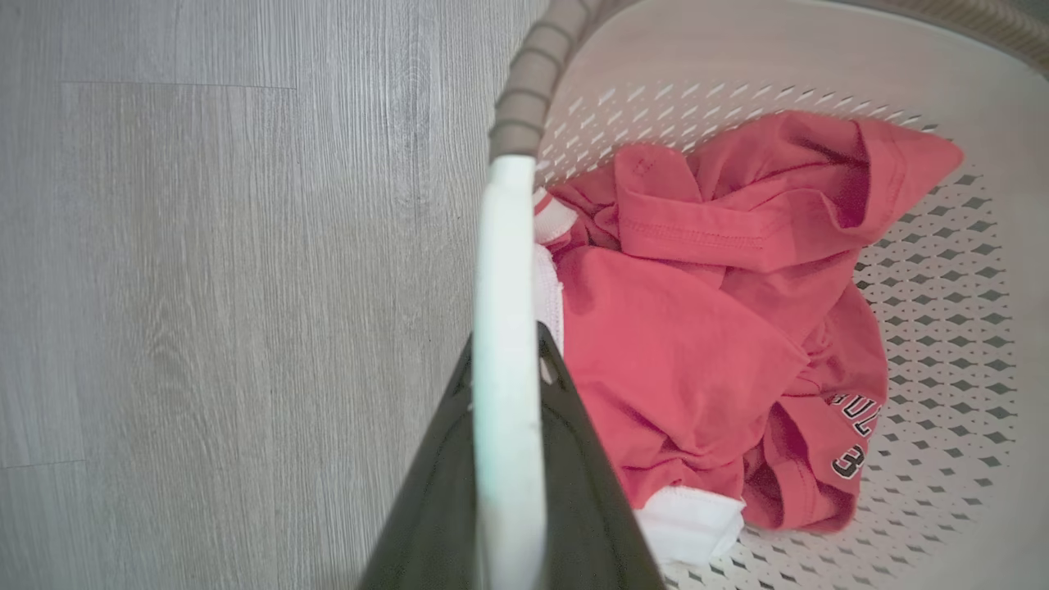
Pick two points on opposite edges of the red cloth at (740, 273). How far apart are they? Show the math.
Actual size ≈ 17.7 cm
Endpoints: (707, 490), (764, 118)
Size in the image = sqrt((764 - 707)^2 + (490 - 118)^2) = 376 px
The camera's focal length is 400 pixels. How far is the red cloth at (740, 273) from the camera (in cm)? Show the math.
Distance = focal length * actual size / size in the image = 400 * 17.7 / 376 = 18.8 cm
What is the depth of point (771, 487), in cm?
20.3
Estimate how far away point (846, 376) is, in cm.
23.5
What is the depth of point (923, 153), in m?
0.171
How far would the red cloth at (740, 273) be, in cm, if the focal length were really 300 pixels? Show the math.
Distance = focal length * actual size / size in the image = 300 * 17.7 / 376 = 14.1 cm
